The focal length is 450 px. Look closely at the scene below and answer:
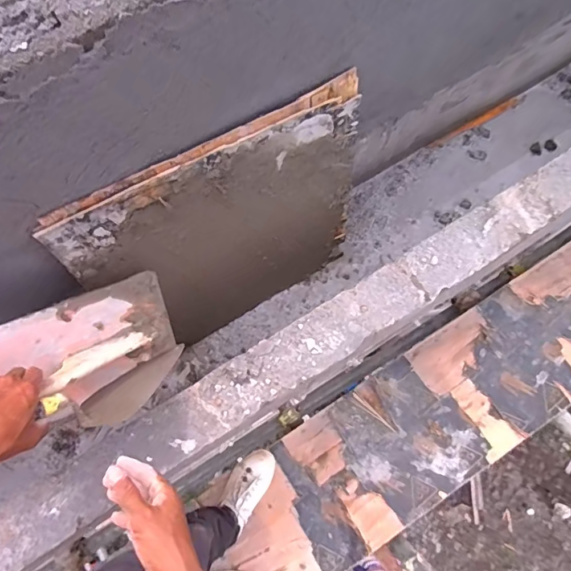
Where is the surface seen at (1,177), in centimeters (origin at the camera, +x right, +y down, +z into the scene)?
(-30.0, -11.4, 47.9)

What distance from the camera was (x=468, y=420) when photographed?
1.311m

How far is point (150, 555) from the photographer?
427mm

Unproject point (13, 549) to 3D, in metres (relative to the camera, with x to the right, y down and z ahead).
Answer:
(-0.399, 0.387, 0.645)

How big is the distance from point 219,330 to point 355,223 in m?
0.408

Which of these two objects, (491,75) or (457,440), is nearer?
(491,75)

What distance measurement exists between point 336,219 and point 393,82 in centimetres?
26.7

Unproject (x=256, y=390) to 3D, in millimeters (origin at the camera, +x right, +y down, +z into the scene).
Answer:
(-46, 167, 712)

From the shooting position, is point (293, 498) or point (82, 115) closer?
point (82, 115)

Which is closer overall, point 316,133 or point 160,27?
point 160,27

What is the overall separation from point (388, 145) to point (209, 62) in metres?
0.579

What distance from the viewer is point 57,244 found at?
59.8 centimetres

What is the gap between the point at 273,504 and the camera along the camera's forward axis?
1.271 meters

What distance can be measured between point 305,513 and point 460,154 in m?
1.050

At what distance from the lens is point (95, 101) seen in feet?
1.527

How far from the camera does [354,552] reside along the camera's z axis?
47.82 inches

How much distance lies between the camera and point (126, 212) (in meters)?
0.613

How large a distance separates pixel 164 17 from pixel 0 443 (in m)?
0.449

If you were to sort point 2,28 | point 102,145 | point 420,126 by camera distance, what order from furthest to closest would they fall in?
1. point 420,126
2. point 102,145
3. point 2,28

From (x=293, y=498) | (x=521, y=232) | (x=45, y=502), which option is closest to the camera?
(x=45, y=502)

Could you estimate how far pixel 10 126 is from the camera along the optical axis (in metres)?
0.436

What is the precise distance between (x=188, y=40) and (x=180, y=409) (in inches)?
19.92

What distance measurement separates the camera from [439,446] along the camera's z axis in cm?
129.8
